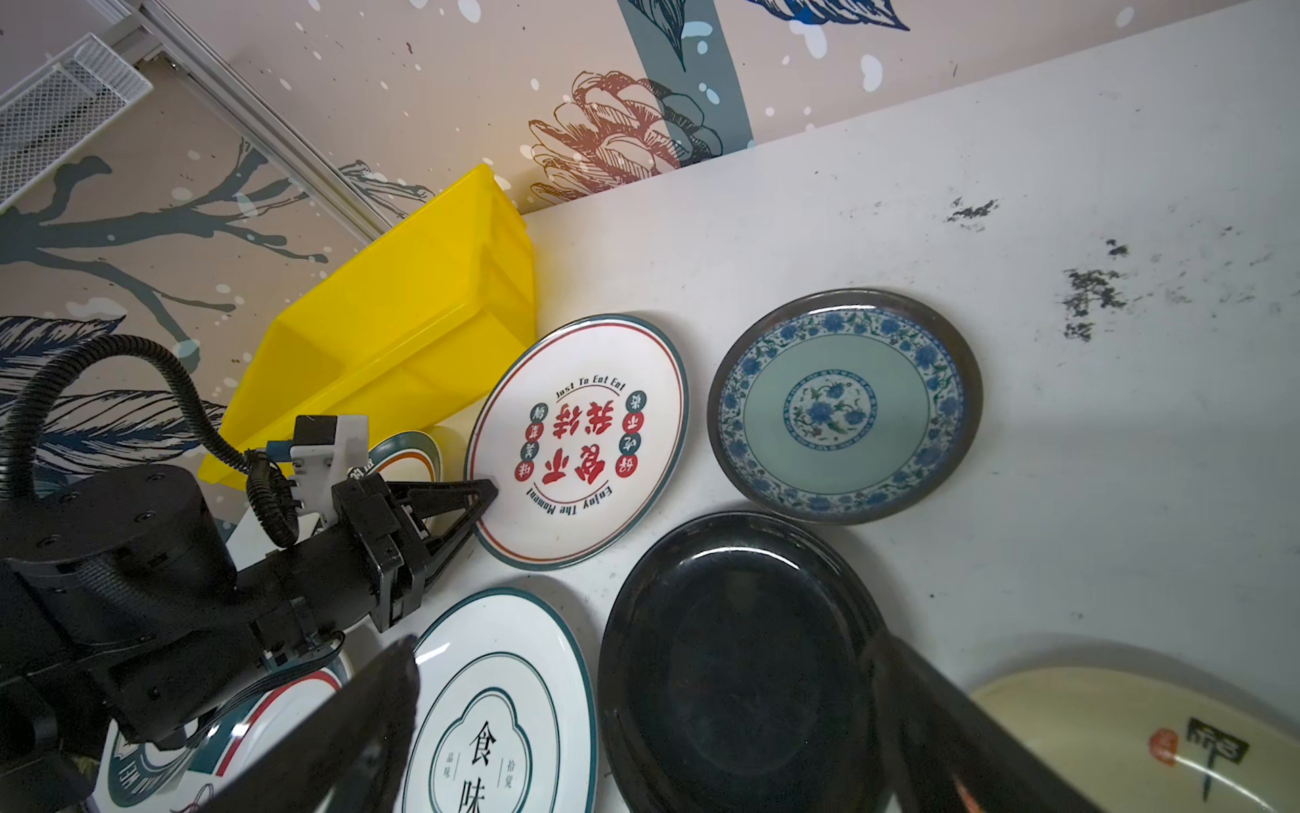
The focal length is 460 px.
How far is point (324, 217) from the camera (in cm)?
72.2
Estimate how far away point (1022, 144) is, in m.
0.316
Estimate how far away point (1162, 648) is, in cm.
17.5
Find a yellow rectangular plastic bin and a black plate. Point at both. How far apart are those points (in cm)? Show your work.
Yellow rectangular plastic bin: pixel (453, 263), depth: about 58.9 cm
Black plate: pixel (733, 690), depth: about 23.1 cm
Gap in the image plane: about 42.1 cm
Depth gap = 58.9 - 23.1 = 35.8 cm
Straight-line distance = sqrt(gap in the image plane^2 + depth gap^2) = sqrt(42.1^2 + 35.8^2) = 55.3 cm
